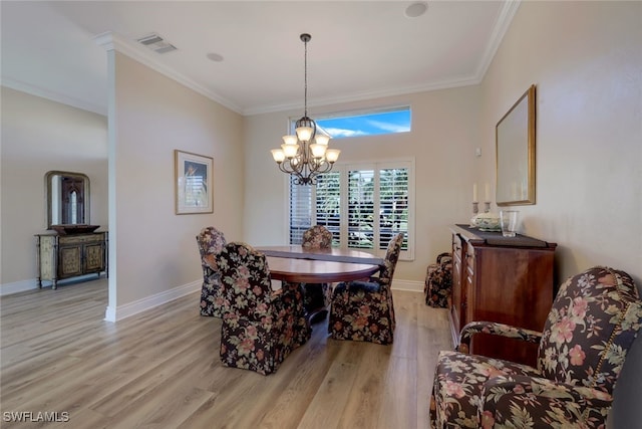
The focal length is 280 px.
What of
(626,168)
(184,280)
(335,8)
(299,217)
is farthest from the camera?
(299,217)

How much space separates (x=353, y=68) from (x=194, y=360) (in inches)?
149

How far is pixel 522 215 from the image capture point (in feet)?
7.81

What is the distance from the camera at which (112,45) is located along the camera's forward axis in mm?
3139

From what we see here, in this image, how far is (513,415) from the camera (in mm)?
1007

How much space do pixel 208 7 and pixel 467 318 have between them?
11.3 ft

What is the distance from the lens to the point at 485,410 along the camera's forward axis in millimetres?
1047

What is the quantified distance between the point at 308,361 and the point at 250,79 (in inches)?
149

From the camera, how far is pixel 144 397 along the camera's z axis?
1938 millimetres

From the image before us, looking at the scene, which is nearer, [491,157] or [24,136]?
[491,157]

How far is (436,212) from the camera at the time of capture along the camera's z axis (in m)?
4.27

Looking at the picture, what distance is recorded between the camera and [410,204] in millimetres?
4391

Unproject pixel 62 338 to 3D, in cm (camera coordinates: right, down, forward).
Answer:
(-254, 121, 279)

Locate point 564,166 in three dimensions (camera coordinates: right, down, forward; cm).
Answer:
(146, -29, 171)

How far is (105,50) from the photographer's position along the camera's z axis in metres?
3.33

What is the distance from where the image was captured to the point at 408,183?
14.4 ft

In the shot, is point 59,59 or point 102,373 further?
point 59,59

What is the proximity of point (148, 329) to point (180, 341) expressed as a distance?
527mm

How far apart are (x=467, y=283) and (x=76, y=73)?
546 cm

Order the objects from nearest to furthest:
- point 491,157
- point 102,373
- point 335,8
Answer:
1. point 102,373
2. point 335,8
3. point 491,157

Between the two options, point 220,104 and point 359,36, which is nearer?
point 359,36

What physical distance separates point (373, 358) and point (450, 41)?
3398mm

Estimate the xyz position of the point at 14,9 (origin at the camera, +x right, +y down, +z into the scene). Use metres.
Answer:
(-2.85, -1.90, 2.64)
